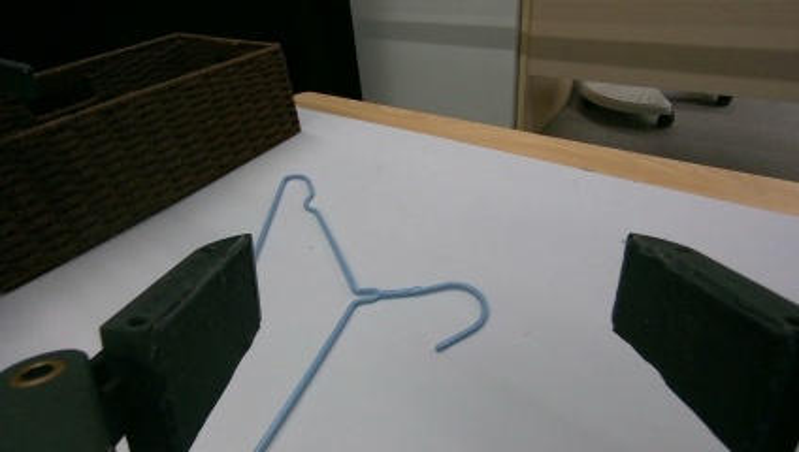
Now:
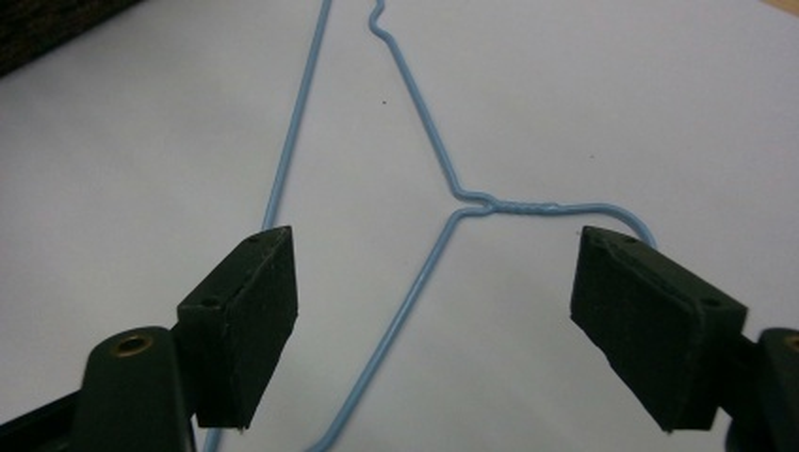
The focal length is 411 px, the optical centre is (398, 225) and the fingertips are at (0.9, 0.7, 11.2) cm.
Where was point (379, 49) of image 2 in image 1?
[309, 219]
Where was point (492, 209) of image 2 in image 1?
[378, 297]
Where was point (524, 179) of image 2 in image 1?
[400, 276]
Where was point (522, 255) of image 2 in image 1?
[398, 321]
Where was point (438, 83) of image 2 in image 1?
[346, 232]
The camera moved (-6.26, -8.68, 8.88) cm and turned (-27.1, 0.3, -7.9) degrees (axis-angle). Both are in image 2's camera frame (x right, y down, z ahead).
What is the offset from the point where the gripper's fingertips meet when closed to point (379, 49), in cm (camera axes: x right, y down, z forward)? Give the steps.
Match in image 1: (309, 219)
Lens distortion: small
Corrected for the turn = (309, 219) rotated by (27.1, -0.3, 7.9) degrees = (311, -8)
Shift in x = 311 - 379 = -68 px
Pixels from centre = 311 - 398 = -87 px
Depth = (focal length * move right - pixels from centre * move ahead) / shift = (411 * (-6.26) - (-87) * 8.88) / (-68) = (-2572.86 - (-772.56)) / (-68) = -1800.3 / (-68) = 26.5 cm
Right of the camera = (x - centre x) * depth / focal length = (379 - 398) * 26.5 / 411 = -1.2 cm
Down from the camera = (y - centre y) * depth / focal length = (49 - 225) * 26.5 / 411 = -11.3 cm
Offset = (right, down, depth) - fingertips = (-1.2, -11.3, 26.5) - (0.9, 0.7, 11.2) = (-2.1, -12.0, 15.3) cm
Between the fingers? no
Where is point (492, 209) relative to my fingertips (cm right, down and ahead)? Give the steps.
Match in image 1: (378, 297)
Lens distortion: small
Corrected for the turn = (378, 297) rotated by (27.1, -0.3, 7.9) degrees = (379, 95)
Shift in y = 95 - 209 = -114 px
Pixels from centre = 95 - 225 = -130 px
Depth = (focal length * move down - pixels from centre * move ahead) / shift = (411 * (-8.68) - (-130) * 8.88) / (-114) = (-3567.48 - (-1154.4)) / (-114) = -2413.08 / (-114) = 21.2 cm
Right of the camera = (x - centre x) * depth / focal length = (492 - 398) * 21.2 / 411 = 4.8 cm
Down from the camera = (y - centre y) * depth / focal length = (209 - 225) * 21.2 / 411 = -0.8 cm
Offset = (right, down, depth) - fingertips = (4.8, -0.8, 21.2) - (0.9, 0.7, 11.2) = (3.9, -1.5, 10.0) cm
Between the fingers? no
